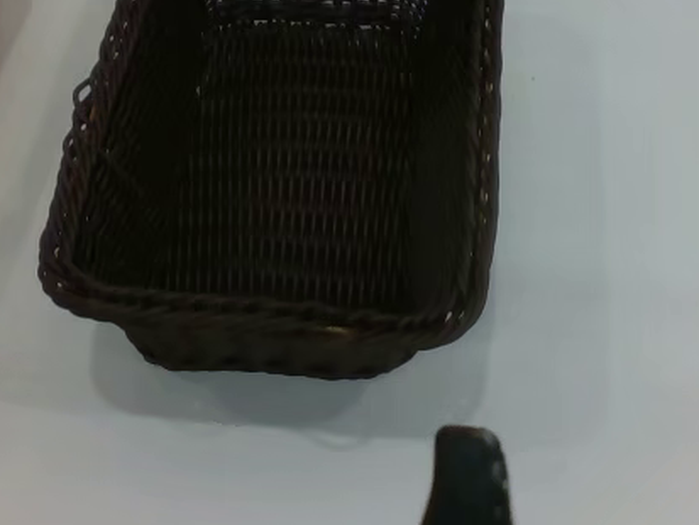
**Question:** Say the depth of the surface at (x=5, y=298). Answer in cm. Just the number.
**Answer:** 55.2

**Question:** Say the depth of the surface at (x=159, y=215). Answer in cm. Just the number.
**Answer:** 55.8

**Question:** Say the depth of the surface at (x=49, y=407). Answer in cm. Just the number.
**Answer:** 51.7

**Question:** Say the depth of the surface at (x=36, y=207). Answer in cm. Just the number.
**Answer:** 58.5

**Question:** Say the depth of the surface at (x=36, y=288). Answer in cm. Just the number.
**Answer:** 55.6

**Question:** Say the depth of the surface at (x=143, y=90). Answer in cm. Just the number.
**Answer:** 53.6

